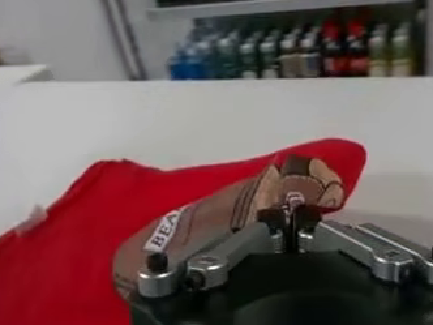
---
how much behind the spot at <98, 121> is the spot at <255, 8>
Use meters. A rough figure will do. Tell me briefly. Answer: Looks like 0.73 metres.
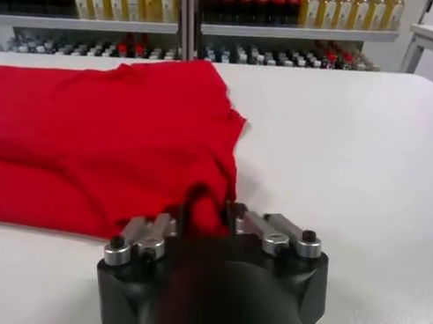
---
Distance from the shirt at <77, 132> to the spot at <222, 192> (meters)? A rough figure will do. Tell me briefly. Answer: It's about 0.19 metres.
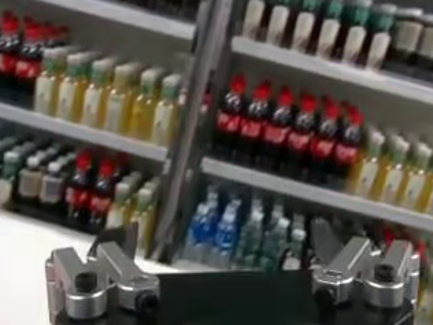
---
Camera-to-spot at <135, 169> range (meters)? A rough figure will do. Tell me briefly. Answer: Roughly 1.57 metres.
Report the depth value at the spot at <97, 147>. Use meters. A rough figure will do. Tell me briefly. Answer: That's 1.60 metres.
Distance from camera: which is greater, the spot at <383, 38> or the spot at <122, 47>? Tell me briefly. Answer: The spot at <122, 47> is more distant.
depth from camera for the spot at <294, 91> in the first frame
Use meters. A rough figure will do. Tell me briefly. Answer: It's 0.52 metres away.
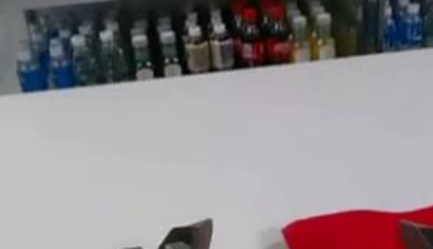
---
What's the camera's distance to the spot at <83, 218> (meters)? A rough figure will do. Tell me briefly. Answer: It's about 0.32 metres away.
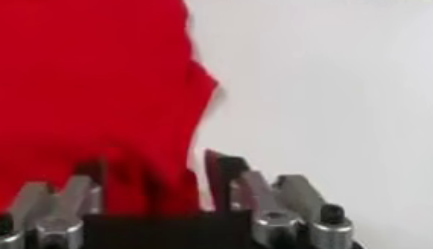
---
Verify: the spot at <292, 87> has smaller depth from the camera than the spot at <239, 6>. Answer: yes
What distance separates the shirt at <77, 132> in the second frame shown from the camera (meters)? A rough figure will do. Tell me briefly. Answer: Around 0.32 metres.
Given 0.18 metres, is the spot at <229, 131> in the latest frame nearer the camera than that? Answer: no
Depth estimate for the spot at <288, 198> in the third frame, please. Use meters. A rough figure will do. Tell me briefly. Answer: 1.57 metres, roughly.
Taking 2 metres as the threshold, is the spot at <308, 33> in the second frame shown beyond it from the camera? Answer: no
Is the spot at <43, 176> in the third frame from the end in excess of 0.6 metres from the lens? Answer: yes
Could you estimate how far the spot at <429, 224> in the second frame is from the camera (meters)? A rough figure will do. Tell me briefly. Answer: It's 0.25 metres away.
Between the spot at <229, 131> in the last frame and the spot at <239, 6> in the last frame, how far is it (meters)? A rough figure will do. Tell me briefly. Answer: About 0.20 metres.
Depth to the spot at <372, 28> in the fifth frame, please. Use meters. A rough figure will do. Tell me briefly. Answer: Maybe 0.50 metres.
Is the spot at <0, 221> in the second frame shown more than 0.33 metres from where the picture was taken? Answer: no
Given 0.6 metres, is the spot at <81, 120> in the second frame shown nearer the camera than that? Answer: yes
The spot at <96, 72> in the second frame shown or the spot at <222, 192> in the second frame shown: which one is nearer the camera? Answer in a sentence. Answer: The spot at <222, 192> in the second frame shown is in front.
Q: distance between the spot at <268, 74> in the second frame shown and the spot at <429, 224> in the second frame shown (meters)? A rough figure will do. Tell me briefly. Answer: That's roughly 0.37 metres.
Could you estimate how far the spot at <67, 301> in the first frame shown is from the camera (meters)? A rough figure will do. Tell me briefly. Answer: 0.33 metres, roughly.
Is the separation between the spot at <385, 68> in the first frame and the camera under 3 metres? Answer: yes
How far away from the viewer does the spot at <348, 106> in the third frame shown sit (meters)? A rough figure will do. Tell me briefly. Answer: About 1.46 metres from the camera.
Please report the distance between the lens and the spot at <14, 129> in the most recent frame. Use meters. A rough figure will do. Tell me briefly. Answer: I'd estimate 0.28 metres.
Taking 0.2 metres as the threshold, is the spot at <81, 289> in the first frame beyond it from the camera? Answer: yes
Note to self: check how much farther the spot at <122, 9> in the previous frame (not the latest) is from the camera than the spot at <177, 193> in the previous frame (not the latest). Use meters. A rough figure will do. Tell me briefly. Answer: Estimated 1.14 metres.
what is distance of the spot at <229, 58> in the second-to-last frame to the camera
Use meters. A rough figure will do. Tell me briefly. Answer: Approximately 1.31 metres.
